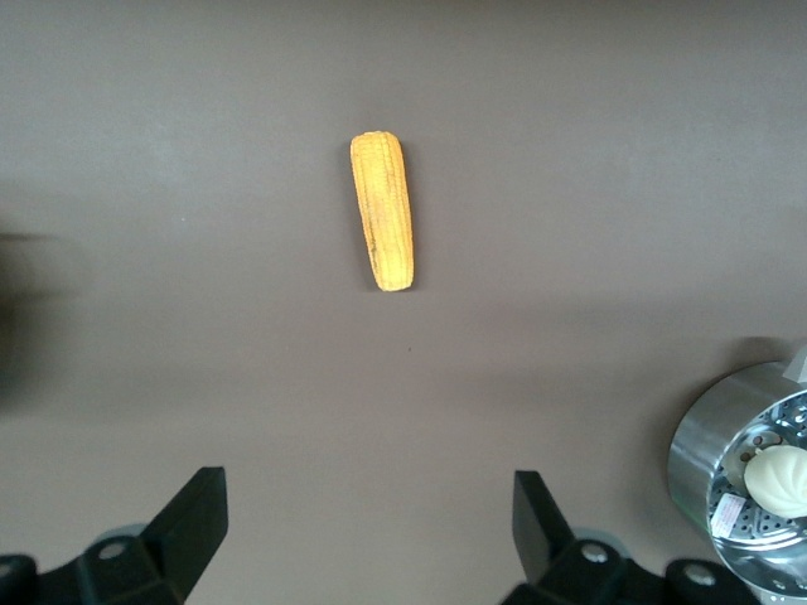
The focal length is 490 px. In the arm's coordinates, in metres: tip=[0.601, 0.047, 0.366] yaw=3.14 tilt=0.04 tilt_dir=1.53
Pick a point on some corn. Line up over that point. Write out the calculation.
Corn: at (376, 158)
Spot straight below the gripper: (393, 307)
Error right in the picture ≈ -0.013 m
Error up in the picture ≈ 0.149 m
Picture right, in the arm's axes = (cos(yaw), sin(yaw)) = (cos(3.14), sin(3.14)) = (-1.000, 0.002)
Picture up, in the arm's axes = (-sin(yaw), cos(yaw)) = (-0.002, -1.000)
Move = error right × picture right + error up × picture up = -0.013 × (-1.000, 0.002) + 0.149 × (-0.002, -1.000) = (0.013, -0.149) m
Goal = tip + move = (0.601, 0.047) + (0.013, -0.149) = (0.614, -0.102) m
Length of the move = √(0.013² + (-0.149)²) = 0.150 m
Lined up already (within 0.02 m)? 0.150 ≥ 0.02, so no
